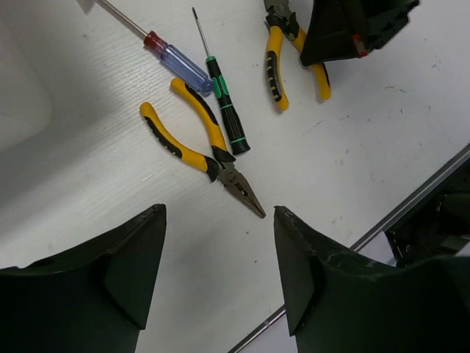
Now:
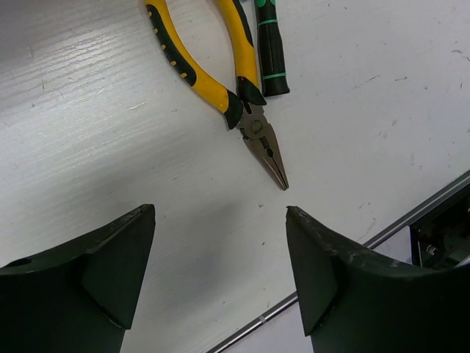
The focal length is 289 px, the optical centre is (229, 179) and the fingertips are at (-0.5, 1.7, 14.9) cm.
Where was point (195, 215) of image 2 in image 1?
[198, 246]
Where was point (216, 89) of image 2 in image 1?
[197, 158]
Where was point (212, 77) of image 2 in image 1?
[193, 150]
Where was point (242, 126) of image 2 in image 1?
[220, 178]
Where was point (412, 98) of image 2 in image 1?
[358, 130]
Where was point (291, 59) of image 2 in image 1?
[249, 125]
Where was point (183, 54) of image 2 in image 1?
[171, 141]
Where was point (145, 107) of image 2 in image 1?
[152, 178]
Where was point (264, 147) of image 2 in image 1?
[239, 190]
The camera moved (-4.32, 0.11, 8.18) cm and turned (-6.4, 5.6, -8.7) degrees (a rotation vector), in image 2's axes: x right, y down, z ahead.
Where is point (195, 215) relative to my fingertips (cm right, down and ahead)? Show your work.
Same point in image 1: (198, 246)
Lens distortion: small
With the camera's turn undone = (198, 246) rotated by (6.4, -5.6, 8.7) degrees = (163, 206)
Disparity in x = 163 - 195 = -32 px
Pixels from centre = 163 - 229 = -66 px
Depth = (focal length · move right - pixels from centre · move ahead) / disparity = (289 · (-4.32) - (-66) · 8.18) / (-32) = (-1248.48 - (-539.88)) / (-32) = -708.6 / (-32) = 22.1 cm
Right of the camera = (x - centre x) · depth / focal length = (195 - 229) · 22.1 / 289 = -2.6 cm
Down from the camera = (y - centre y) · depth / focal length = (215 - 179) · 22.1 / 289 = 2.8 cm
From the fingertips = (right, down, depth) - fingertips = (-2.6, 2.8, 22.1) - (-0.5, 1.7, 14.9) = (-2.1, 1.1, 7.2) cm
Between the fingers? no
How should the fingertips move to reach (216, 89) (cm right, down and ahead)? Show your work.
Same point in image 1: (197, 158)
Lens distortion: small
With the camera's turn undone = (197, 158) rotated by (6.4, -5.6, 8.7) degrees = (174, 118)
Disparity in x = 174 - 216 = -42 px
Pixels from centre = 174 - 229 = -55 px
Depth = (focal length · move right - pixels from centre · move ahead) / disparity = (289 · (-4.32) - (-55) · 8.18) / (-42) = (-1248.48 - (-449.9)) / (-42) = -798.58 / (-42) = 19.0 cm
Right of the camera = (x - centre x) · depth / focal length = (216 - 229) · 19.0 / 289 = -0.9 cm
Down from the camera = (y - centre y) · depth / focal length = (89 - 179) · 19.0 / 289 = -5.9 cm
From the fingertips = (right, down, depth) - fingertips = (-0.9, -5.9, 19.0) - (-0.5, 1.7, 14.9) = (-0.4, -7.6, 4.1) cm
Between the fingers? no
